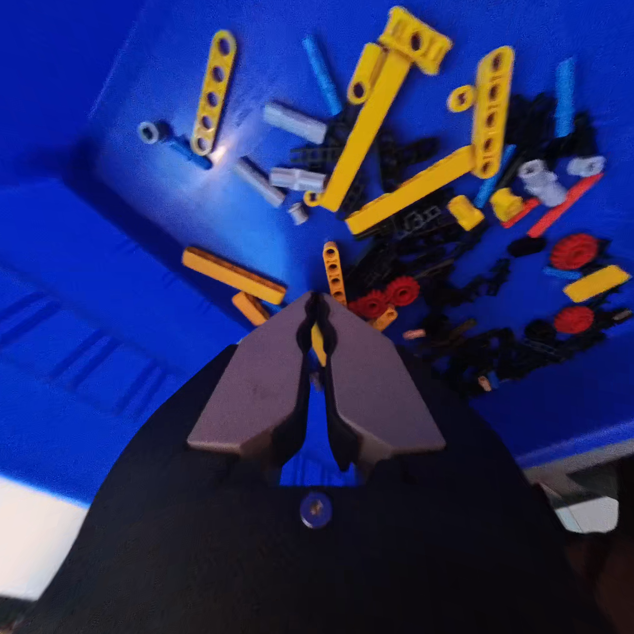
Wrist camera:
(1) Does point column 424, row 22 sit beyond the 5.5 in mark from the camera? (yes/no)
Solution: no
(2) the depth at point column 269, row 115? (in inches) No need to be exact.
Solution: approximately 4 in
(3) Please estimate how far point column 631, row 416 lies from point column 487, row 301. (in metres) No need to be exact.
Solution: approximately 0.09 m
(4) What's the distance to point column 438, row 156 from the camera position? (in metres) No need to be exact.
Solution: approximately 0.11 m
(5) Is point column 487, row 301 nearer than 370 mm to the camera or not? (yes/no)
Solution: yes
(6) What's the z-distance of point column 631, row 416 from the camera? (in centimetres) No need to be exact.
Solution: approximately 14 cm
